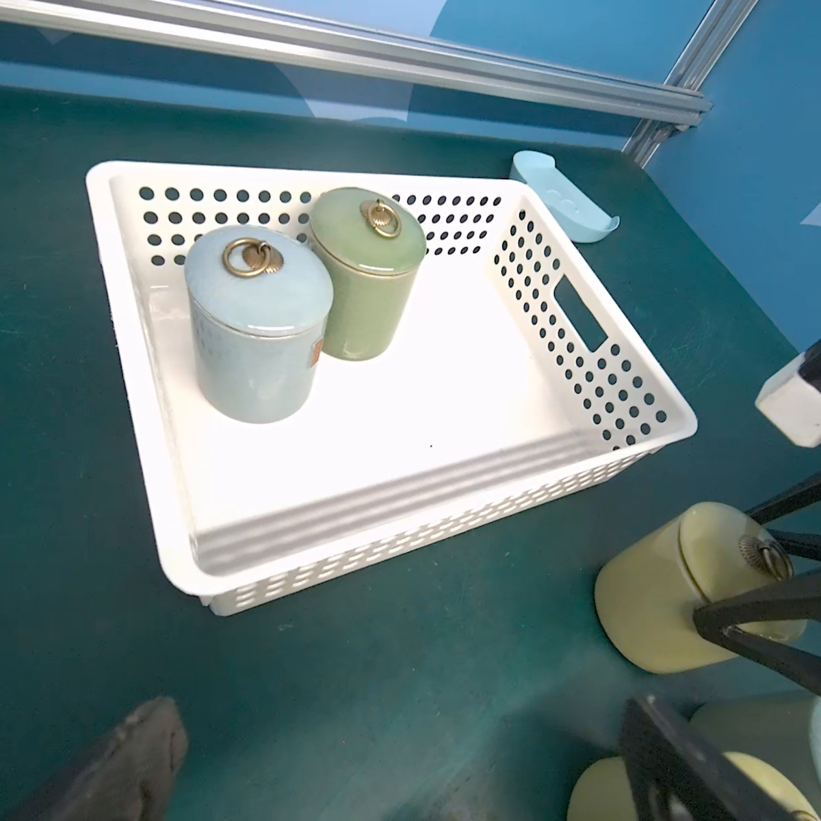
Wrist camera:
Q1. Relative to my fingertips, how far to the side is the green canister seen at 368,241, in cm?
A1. Left 2.2 cm

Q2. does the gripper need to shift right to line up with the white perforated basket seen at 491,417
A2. Yes

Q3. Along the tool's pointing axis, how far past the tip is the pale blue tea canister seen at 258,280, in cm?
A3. 18.7 cm

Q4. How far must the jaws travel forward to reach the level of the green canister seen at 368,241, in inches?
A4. 9.6 in

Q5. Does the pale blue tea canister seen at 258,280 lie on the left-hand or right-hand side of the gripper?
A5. Left

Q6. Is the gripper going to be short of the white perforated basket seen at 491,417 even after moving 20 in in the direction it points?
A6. No

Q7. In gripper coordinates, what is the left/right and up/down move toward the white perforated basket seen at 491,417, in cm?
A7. Right 6.9 cm / down 5.9 cm

